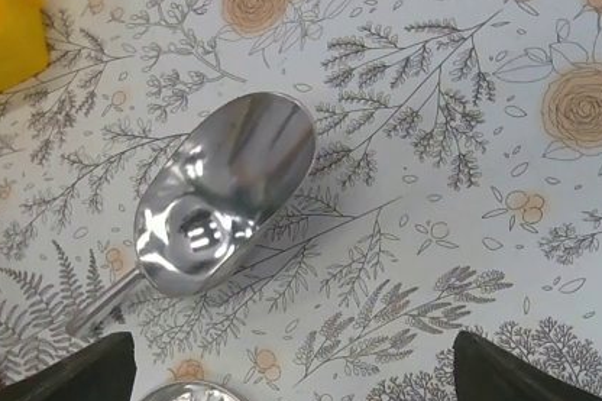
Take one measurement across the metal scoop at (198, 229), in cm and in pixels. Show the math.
Physical span ≈ 5.8 cm
Edge pixels: (147, 190), (240, 261)
Span in pixels = √((240 - 147)² + (261 - 190)²) = 117 px
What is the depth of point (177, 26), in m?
0.327
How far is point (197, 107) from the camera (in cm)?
31.6
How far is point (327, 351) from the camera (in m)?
0.277
